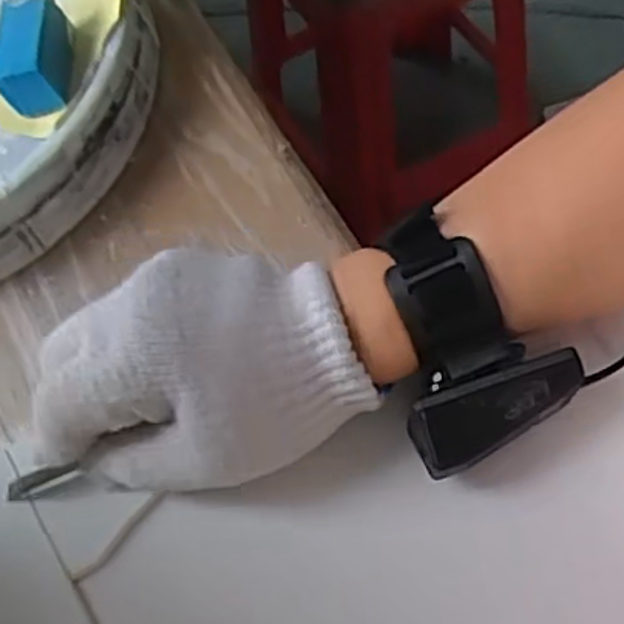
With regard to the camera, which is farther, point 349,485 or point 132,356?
point 349,485

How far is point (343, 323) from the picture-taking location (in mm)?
319

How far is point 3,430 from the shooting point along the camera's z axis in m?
0.394

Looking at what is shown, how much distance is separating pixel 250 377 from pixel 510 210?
0.112m

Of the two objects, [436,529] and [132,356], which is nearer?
[132,356]

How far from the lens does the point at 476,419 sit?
1.060 feet

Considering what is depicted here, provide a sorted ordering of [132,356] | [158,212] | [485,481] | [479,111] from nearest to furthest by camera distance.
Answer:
[132,356]
[485,481]
[158,212]
[479,111]

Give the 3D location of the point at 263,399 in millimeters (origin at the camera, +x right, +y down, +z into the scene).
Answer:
(-16, 32, 314)

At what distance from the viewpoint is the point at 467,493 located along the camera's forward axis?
34.8 centimetres

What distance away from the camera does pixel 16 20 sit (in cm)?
45.0

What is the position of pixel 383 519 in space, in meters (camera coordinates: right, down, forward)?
(0.030, 0.086, 0.349)

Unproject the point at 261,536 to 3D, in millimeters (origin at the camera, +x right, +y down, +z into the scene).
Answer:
(-19, 91, 347)

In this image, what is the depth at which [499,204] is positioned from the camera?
0.318 meters

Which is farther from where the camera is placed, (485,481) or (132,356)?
(485,481)

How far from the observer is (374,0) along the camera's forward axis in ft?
3.464

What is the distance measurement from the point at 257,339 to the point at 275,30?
1179 millimetres

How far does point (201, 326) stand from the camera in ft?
1.019

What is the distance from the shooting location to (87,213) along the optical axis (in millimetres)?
451

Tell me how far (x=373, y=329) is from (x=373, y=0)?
2.704 ft

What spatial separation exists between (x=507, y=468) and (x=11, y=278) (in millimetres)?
251

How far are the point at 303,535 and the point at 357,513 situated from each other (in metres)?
0.024

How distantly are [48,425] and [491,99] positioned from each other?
4.405 feet

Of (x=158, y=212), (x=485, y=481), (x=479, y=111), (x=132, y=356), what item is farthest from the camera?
(x=479, y=111)
